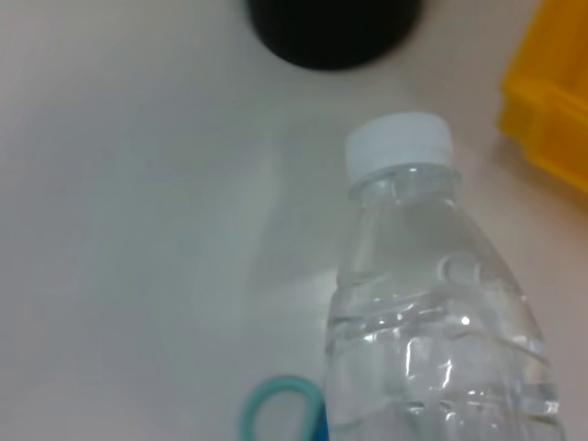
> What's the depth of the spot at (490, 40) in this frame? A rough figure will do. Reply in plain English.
From where the picture was taken, the spot at (490, 40) is about 11 inches away.
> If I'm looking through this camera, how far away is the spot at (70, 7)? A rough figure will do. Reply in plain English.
Looking through the camera, the spot at (70, 7) is about 13 inches away.
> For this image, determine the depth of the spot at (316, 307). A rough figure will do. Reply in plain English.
The spot at (316, 307) lies at roughly 10 inches from the camera.
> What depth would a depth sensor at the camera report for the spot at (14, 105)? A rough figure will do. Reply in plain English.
The z-distance from the camera to the spot at (14, 105) is 12 inches.
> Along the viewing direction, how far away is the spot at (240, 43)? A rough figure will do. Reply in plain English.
The distance between the lens and the spot at (240, 43) is 12 inches.
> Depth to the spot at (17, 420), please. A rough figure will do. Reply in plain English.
The z-distance from the camera to the spot at (17, 420) is 10 inches.
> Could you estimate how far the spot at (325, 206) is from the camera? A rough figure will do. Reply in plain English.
The distance between the lens and the spot at (325, 206) is 11 inches.
